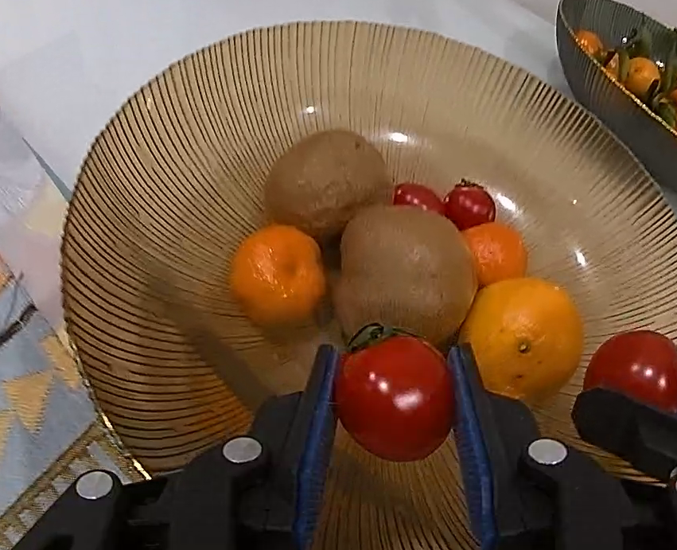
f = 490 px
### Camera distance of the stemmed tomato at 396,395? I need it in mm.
102 millimeters

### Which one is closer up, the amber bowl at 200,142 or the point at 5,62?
the amber bowl at 200,142

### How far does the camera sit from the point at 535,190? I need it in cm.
26.1 centimeters

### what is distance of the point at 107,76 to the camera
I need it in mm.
293 millimeters

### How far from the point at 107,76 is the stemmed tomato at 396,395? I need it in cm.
30.4 centimeters

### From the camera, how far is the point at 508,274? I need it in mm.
216 millimeters

